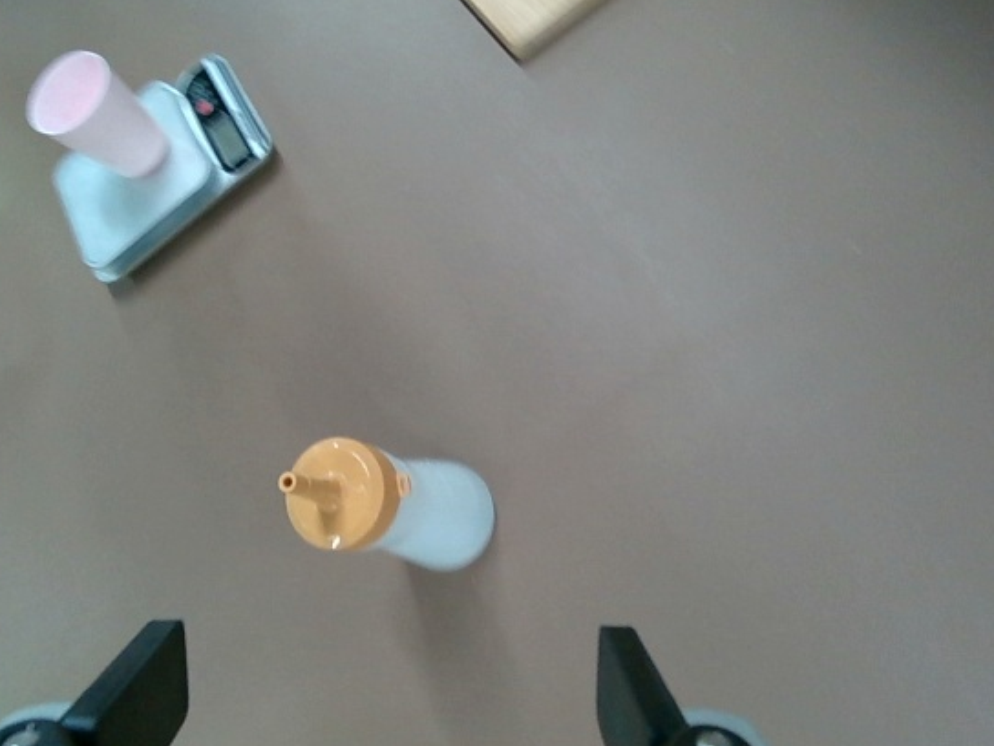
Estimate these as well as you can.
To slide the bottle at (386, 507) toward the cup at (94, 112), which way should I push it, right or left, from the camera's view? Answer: left
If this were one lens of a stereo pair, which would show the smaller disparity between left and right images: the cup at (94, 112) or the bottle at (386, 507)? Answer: the cup
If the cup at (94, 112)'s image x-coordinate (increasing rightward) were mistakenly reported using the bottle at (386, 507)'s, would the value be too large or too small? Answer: too large
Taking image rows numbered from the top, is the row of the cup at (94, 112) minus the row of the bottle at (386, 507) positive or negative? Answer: negative
